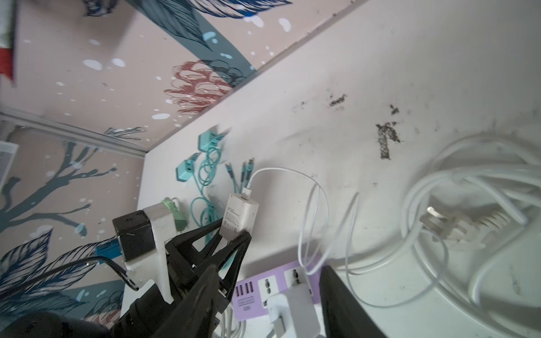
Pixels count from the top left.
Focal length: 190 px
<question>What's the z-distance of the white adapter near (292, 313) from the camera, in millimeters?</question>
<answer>Somewhere near 190 millimeters.</answer>
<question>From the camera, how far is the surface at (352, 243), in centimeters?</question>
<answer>24 centimeters.</answer>
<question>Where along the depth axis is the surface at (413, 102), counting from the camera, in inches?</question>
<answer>The surface at (413, 102) sits about 9 inches away.</answer>
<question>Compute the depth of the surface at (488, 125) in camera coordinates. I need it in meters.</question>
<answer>0.19 meters, roughly.</answer>
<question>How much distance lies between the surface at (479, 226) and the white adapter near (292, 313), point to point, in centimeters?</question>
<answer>Estimated: 19 centimeters.</answer>
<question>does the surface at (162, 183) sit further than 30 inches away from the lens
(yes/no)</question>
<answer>No.</answer>
